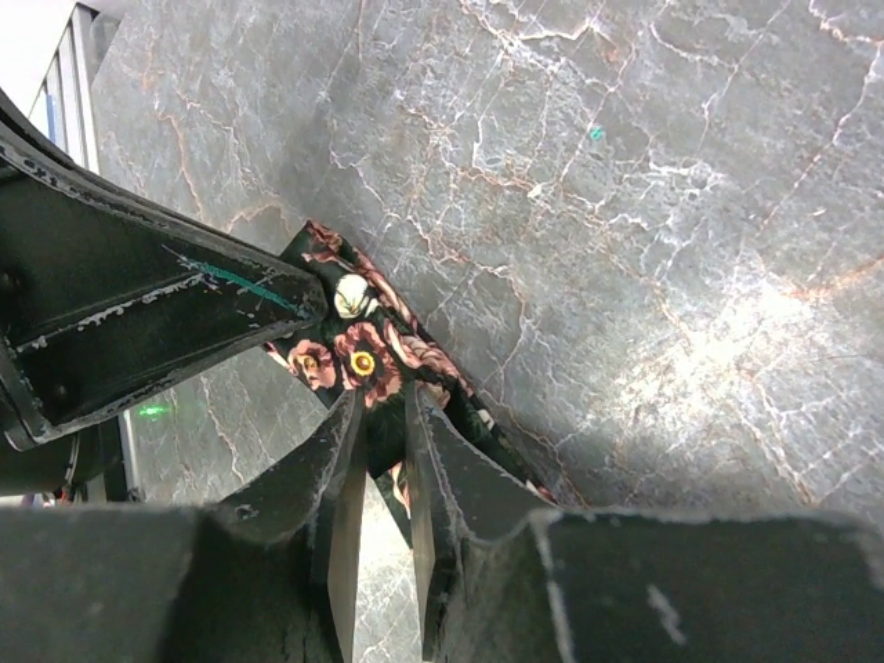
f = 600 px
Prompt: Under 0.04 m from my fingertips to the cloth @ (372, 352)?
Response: Yes.

